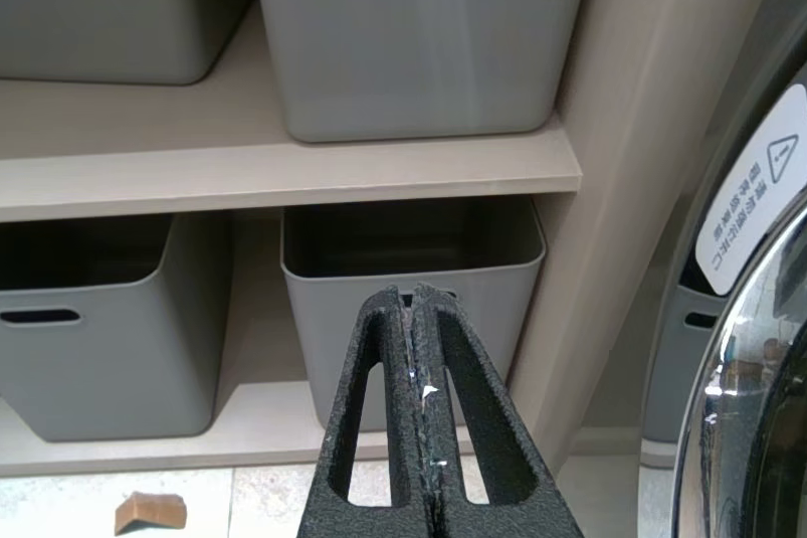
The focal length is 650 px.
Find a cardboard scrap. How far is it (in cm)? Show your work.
Position in the image: (148, 510)
Opposite edges: (115, 515), (185, 507)
Size in pixels = sqrt((185 - 115)**2 + (515 - 507)**2) = 70 px
Physical size ~ 8.7 cm
Depth = focal length * physical size / size in pixels = 650 * 8.7 / 70 = 80.8 cm
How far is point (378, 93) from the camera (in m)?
0.515
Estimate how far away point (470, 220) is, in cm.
85.5
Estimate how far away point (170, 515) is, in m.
0.815
